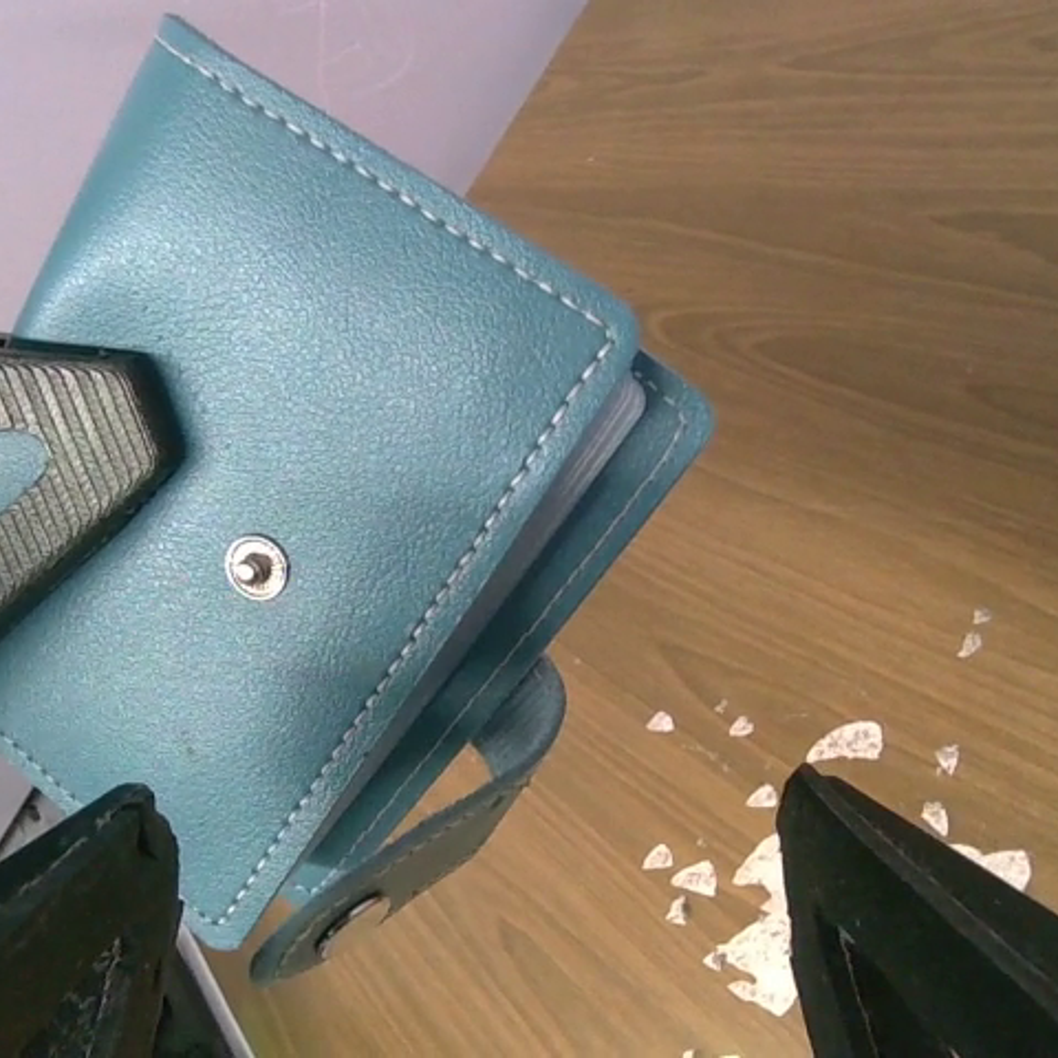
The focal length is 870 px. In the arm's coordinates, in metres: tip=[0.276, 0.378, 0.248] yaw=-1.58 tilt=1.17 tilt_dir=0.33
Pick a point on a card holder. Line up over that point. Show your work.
Card holder: at (435, 430)
Going straight down, the gripper lands at: (974, 993)
Gap right in the image ≈ 0.009 m (measured in the arm's xy plane; from this camera angle, the point appears left of the landing spot)
Gap up in the image ≈ 0.040 m
Image right, in the arm's axes = (cos(yaw), sin(yaw)) = (cos(-1.58), sin(-1.58)) = (-0.009, -1.000)
Image up, in the arm's axes = (-sin(yaw), cos(yaw)) = (1.000, -0.009)
Move = gap right * image right + gap up * image up = 0.009 * (-0.009, -1.000) + 0.040 * (1.000, -0.009) = (0.040, -0.009) m
New position = tip + move = (0.276, 0.378) + (0.040, -0.009) = (0.316, 0.369) m
Length of the move = sqrt(0.040^2 + (-0.009)^2) = 0.041 m
Lined up to begin with (within 0.02 m)? 0.041 >= 0.02, so no
